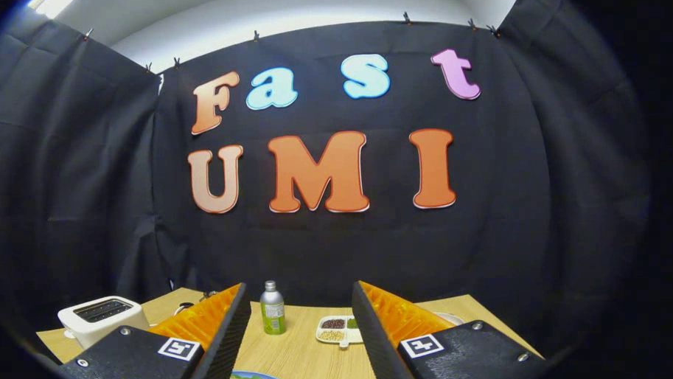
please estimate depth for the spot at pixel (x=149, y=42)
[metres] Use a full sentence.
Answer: Relative to the camera, the spot at pixel (x=149, y=42) sits at a depth of 1.257 m.
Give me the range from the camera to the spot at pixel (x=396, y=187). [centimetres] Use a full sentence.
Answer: The spot at pixel (x=396, y=187) is at a depth of 83.3 cm.
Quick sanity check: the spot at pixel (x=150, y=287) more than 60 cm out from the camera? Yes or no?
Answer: yes
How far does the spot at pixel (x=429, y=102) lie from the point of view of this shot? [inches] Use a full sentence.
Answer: From the lens, the spot at pixel (x=429, y=102) is about 32.6 in away.
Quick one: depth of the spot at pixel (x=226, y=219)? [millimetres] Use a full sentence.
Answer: In this image, the depth of the spot at pixel (x=226, y=219) is roughly 956 mm.
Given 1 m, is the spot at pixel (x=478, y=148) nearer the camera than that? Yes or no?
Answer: yes
